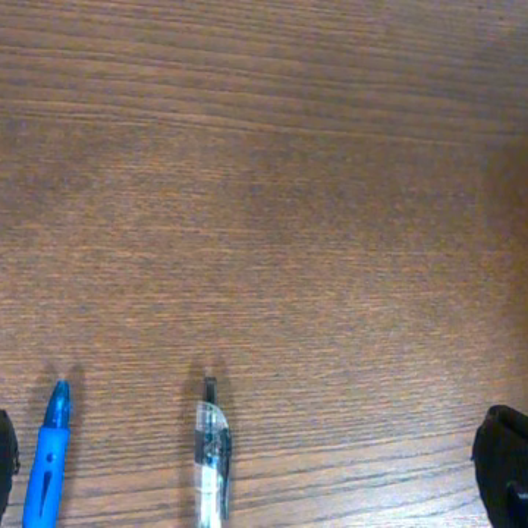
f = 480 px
Under 30 centimeters from my fingertips to the blue pen? Return a boolean. true
